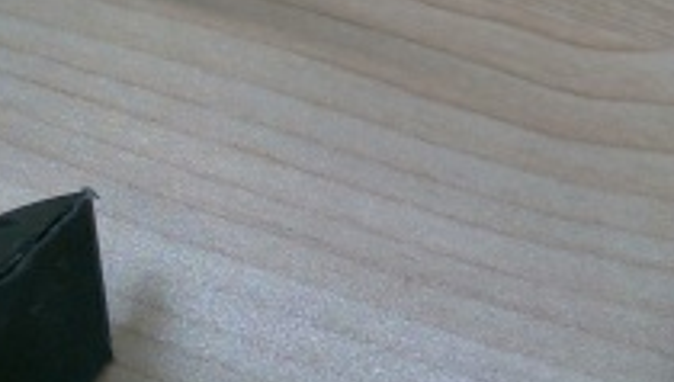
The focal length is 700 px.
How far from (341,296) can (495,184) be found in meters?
0.03

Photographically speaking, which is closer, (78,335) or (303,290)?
(78,335)

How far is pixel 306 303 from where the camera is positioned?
0.10 m

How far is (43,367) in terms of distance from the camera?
0.07 m

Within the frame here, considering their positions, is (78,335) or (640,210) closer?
(78,335)

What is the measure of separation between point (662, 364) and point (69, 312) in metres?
0.08

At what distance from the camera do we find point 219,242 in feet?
0.35

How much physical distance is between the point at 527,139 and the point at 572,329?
0.03 m

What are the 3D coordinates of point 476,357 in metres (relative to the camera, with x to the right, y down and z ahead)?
(0.019, 0.023, 0.096)

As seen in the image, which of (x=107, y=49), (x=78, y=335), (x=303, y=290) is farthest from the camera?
(x=107, y=49)

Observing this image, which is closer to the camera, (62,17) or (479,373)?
(479,373)

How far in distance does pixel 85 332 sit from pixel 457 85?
6.8 cm

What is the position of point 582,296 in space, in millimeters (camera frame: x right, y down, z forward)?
(35, 15, 98)

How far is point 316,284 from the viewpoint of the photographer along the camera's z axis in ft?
0.33

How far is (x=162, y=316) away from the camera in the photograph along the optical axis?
0.333ft

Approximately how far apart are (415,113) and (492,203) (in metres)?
0.02

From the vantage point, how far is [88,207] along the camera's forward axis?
0.08 metres

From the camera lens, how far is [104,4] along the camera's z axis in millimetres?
126

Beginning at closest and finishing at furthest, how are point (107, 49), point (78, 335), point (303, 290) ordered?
point (78, 335), point (303, 290), point (107, 49)

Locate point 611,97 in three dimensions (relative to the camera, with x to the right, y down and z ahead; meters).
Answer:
(0.045, -0.015, 0.111)

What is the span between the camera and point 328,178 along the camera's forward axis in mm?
109

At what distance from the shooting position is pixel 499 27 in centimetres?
11.9

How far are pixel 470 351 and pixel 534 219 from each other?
0.073 ft
